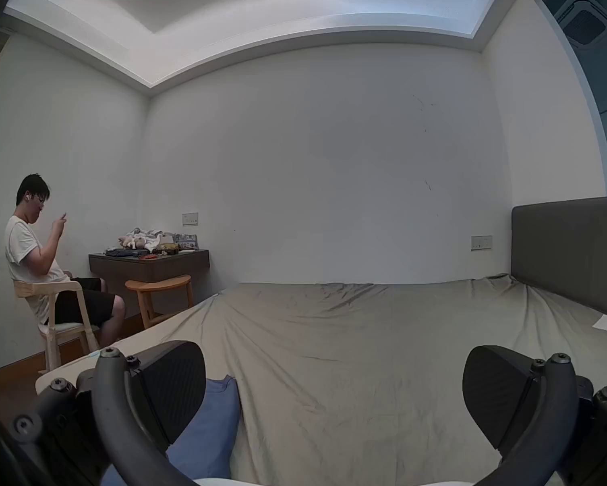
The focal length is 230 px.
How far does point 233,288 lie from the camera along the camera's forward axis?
4.967 feet

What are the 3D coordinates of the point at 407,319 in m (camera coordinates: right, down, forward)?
(0.428, 0.330, 0.863)

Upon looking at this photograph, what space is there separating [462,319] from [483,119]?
4.718ft

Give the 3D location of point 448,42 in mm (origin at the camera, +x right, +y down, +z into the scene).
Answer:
(1097, -1614, 1087)

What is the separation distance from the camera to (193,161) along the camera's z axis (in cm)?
172.6

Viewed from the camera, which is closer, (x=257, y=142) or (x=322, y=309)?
(x=322, y=309)

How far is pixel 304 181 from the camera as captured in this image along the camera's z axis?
1.510 meters

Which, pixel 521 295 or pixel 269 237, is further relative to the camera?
pixel 269 237

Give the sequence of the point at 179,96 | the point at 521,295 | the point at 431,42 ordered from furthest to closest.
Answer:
1. the point at 179,96
2. the point at 431,42
3. the point at 521,295

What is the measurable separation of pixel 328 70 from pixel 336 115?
41.5 cm

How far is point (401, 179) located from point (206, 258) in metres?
1.539

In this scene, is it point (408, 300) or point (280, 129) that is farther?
point (280, 129)

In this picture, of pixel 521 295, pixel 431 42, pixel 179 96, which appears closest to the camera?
pixel 521 295

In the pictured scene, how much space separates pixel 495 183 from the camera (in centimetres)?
117.2

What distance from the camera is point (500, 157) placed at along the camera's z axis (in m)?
1.140

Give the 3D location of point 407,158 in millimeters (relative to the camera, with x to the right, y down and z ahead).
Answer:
(672, -556, 1328)

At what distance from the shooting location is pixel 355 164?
141.8 cm

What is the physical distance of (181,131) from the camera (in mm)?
1751

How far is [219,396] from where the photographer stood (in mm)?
459

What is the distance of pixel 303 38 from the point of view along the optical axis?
1326 millimetres

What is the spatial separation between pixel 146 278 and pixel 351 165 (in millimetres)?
1481

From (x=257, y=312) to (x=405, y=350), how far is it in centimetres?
70.0

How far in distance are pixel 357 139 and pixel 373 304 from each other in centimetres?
105.8
